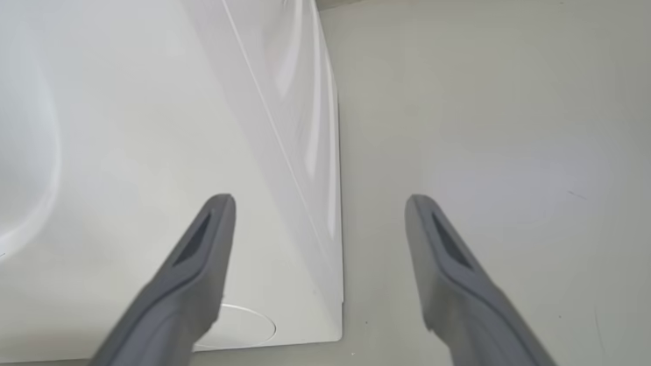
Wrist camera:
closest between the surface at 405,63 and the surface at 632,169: The surface at 632,169
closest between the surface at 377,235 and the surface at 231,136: The surface at 231,136
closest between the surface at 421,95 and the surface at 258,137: The surface at 258,137
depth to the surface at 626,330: 38.8 cm
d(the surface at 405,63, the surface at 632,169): 34.9 cm
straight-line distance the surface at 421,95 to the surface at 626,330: 38.0 cm
